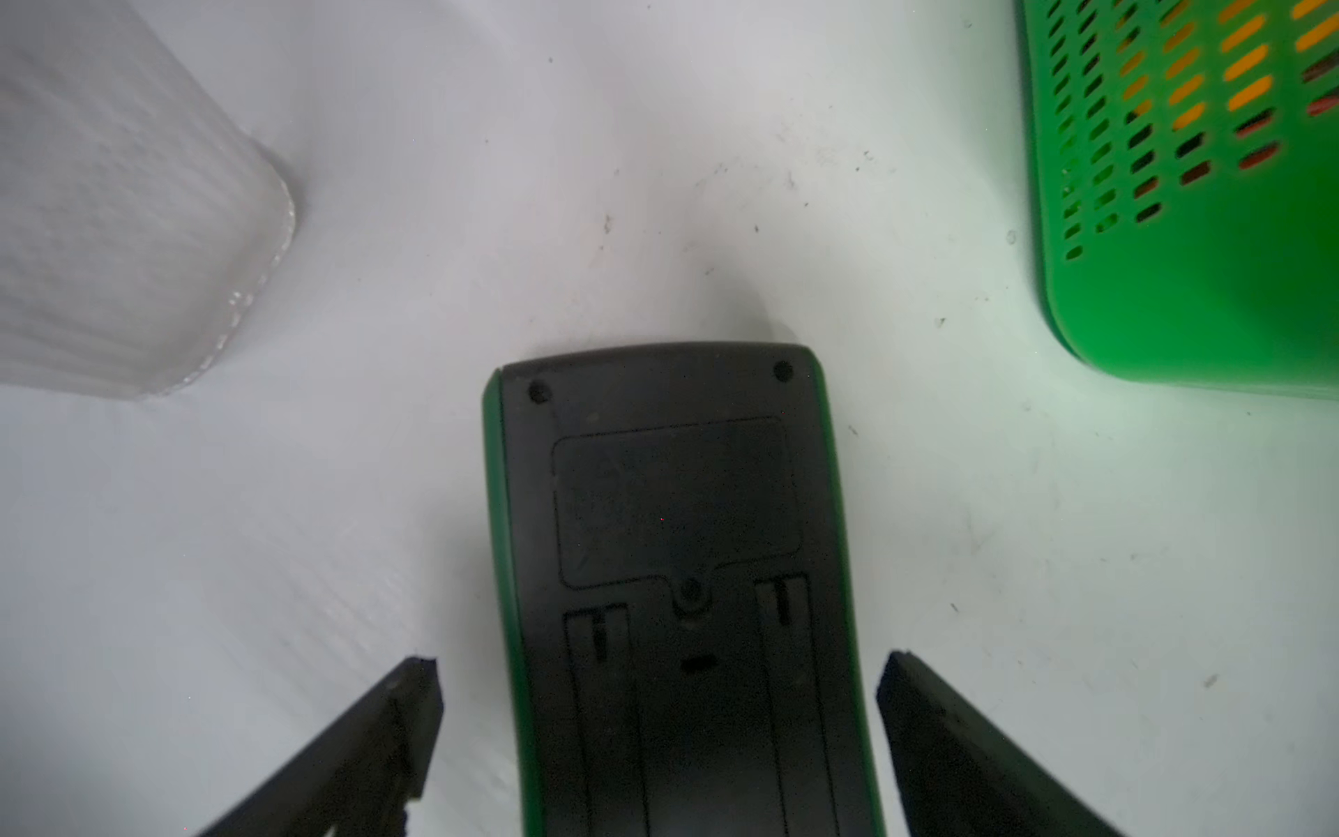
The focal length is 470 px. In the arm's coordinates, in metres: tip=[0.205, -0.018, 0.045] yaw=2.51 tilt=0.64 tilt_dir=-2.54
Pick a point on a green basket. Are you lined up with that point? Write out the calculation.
Green basket: at (1183, 97)
Going straight down, the gripper lands at: (654, 661)
Gap right in the picture ≈ 0.141 m
Gap up in the picture ≈ 0.131 m
Picture right, in the arm's axes = (cos(yaw), sin(yaw)) = (cos(2.51), sin(2.51)) = (-0.807, 0.590)
Picture up, in the arm's axes = (-sin(yaw), cos(yaw)) = (-0.590, -0.807)
Move = gap right × picture right + gap up × picture up = 0.141 × (-0.807, 0.590) + 0.131 × (-0.590, -0.807) = (-0.191, -0.023) m
New position = tip + move = (0.205, -0.018) + (-0.191, -0.023) = (0.014, -0.041) m
Distance to move = √((-0.191)² + (-0.023)²) = 0.192 m
Lined up (within 0.02 m)? 0.192 ≥ 0.02, so no
